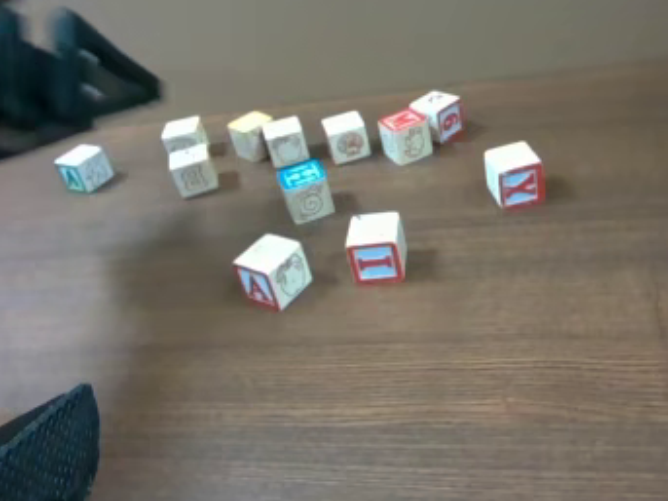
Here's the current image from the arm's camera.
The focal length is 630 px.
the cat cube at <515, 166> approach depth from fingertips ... 0.30 m.
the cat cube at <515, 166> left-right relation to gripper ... Right.
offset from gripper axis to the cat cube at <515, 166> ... 0.07 m right, then 0.08 m down.
